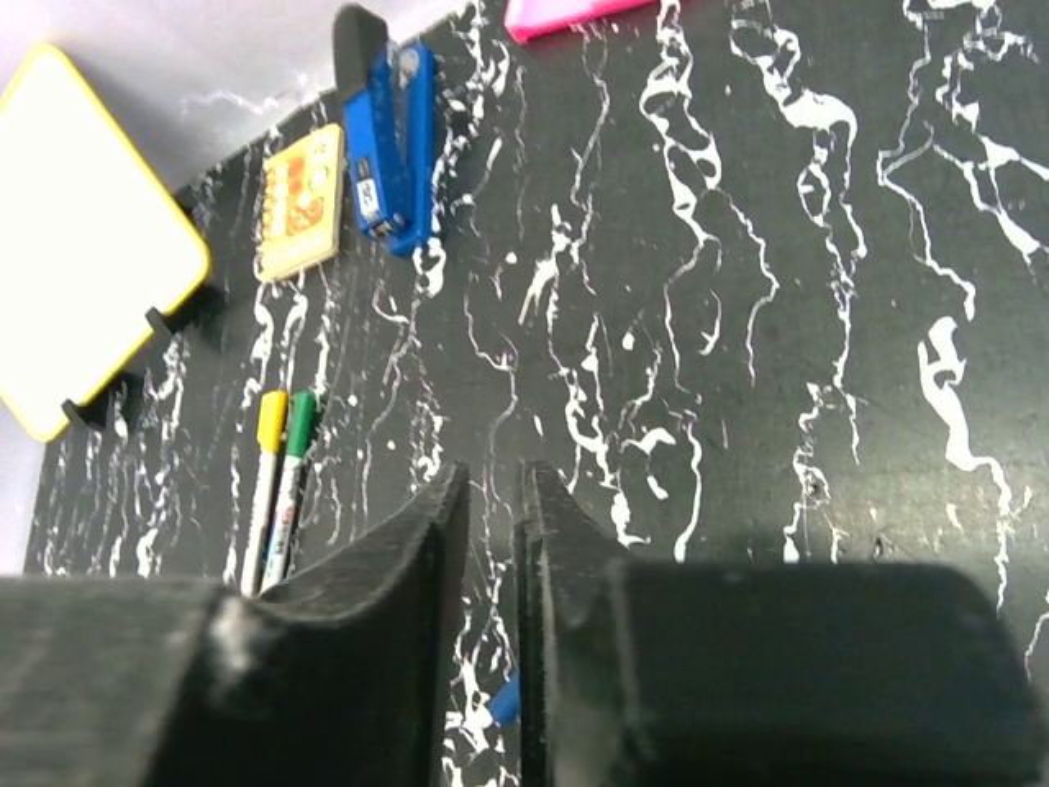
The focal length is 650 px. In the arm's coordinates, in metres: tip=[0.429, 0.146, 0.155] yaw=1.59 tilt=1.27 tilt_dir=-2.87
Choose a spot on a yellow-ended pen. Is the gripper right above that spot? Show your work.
Yellow-ended pen: at (274, 402)
Where the gripper would land: (710, 524)
Gap right in the picture ≈ -0.287 m
Gap up in the picture ≈ 0.099 m
Picture right, in the arm's axes = (cos(yaw), sin(yaw)) = (cos(1.59), sin(1.59)) = (-0.019, 1.000)
Picture up, in the arm's axes = (-sin(yaw), cos(yaw)) = (-1.000, -0.019)
Move = gap right × picture right + gap up × picture up = -0.287 × (-0.019, 1.000) + 0.099 × (-1.000, -0.019) = (-0.094, -0.289) m
New position = tip + move = (0.429, 0.146) + (-0.094, -0.289) = (0.335, -0.143) m
Distance to move = √((-0.094)² + (-0.289)²) = 0.304 m
Lined up (within 0.02 m)? 0.304 ≥ 0.02, so no
